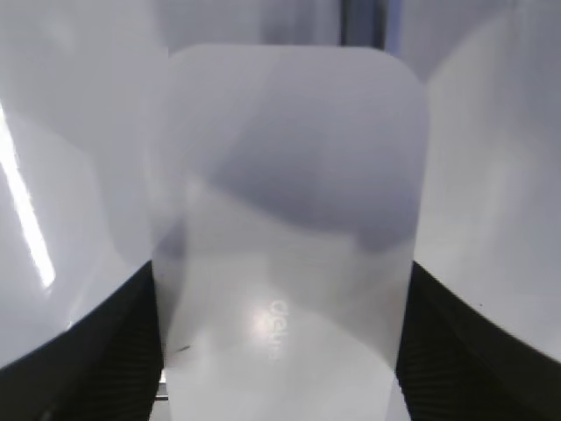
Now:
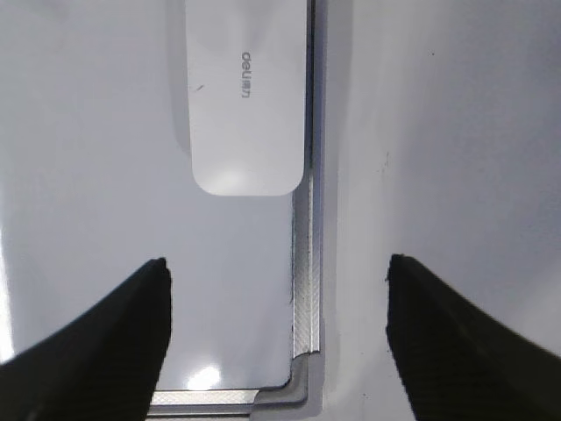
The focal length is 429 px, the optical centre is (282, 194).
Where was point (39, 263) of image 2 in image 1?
out of view
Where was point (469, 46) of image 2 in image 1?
out of view
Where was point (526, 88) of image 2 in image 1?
out of view
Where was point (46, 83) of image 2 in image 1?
out of view
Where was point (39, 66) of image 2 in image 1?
out of view
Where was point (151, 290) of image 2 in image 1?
on the gripper
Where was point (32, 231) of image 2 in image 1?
out of view
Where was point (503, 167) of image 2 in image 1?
out of view
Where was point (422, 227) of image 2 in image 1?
out of view
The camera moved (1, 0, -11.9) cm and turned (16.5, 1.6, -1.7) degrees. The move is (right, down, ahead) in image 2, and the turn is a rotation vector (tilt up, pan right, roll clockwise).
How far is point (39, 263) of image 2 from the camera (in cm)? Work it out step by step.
Match in image 1: out of view, so can't triangulate
Depth ≈ 27.7 cm
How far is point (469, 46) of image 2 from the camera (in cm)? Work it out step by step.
Match in image 1: out of view, so can't triangulate
Depth ≈ 26.0 cm
